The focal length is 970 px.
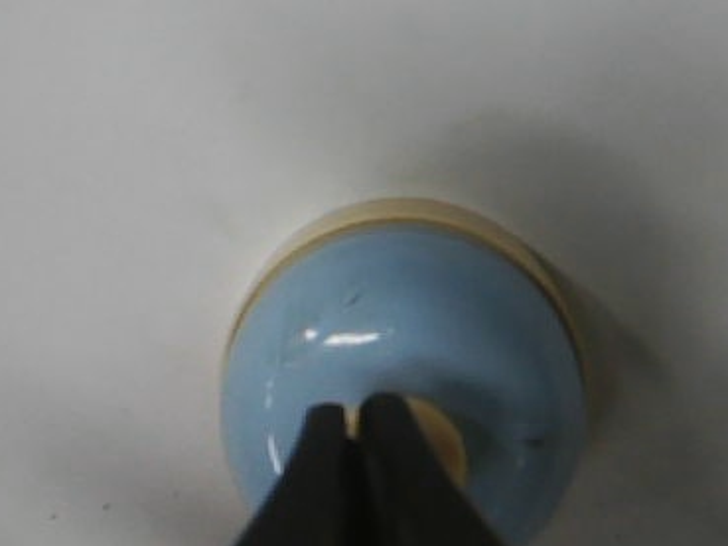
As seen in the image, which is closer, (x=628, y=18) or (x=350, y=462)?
(x=350, y=462)

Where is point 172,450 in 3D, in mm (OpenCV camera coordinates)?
(-36, 33, 186)

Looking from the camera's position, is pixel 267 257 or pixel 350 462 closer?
pixel 350 462

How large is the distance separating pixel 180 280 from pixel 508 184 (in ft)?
0.20

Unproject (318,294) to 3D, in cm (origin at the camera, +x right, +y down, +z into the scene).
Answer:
(-0.7, 0.3, 14.8)

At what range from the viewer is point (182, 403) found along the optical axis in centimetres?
18.4

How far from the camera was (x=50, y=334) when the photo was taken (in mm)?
182

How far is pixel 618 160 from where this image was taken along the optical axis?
0.561ft

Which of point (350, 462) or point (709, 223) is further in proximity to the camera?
point (709, 223)

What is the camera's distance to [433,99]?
17.0 centimetres

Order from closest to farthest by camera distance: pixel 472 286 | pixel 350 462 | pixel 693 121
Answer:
pixel 350 462, pixel 472 286, pixel 693 121

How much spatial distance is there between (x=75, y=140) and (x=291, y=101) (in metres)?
0.04

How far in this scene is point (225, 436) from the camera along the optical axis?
0.518 ft

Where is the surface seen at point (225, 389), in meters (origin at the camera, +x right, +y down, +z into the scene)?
(-0.022, 0.018, 0.156)

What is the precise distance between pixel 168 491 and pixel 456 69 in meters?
0.10

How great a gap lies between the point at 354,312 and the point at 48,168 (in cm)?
6.9

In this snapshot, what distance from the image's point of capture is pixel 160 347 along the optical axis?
18.2 centimetres

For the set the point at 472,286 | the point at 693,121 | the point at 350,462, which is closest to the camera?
the point at 350,462

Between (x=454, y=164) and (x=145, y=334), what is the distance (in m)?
0.07

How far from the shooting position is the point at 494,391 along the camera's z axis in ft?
0.47

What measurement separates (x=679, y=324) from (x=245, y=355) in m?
0.08

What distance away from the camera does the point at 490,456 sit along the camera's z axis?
0.477 ft

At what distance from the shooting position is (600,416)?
0.593ft
